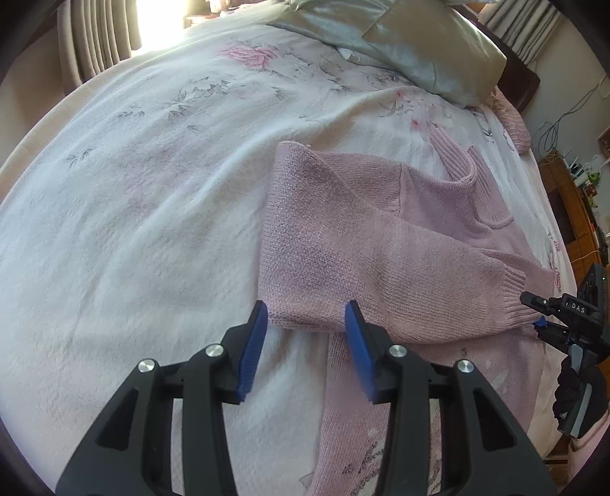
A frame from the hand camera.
[request] From this vantage point, how far off is the point at (319, 411) (inches)? A rough figure will do. Answer in JSON.
[reply] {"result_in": 6}
[request] Determine whether the point at (171, 387) is positioned farther from the camera than the point at (248, 269). Answer in JSON.
[reply] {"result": false}
[request] how far apart the point at (265, 139) and the point at (348, 195)
In inches, please. A rough figure will do. Answer in JSON.
[reply] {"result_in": 4}
[request] How far away from the viewer does the point at (265, 139) sit (inches)? A rough figure will do. Answer in JSON.
[reply] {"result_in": 8}
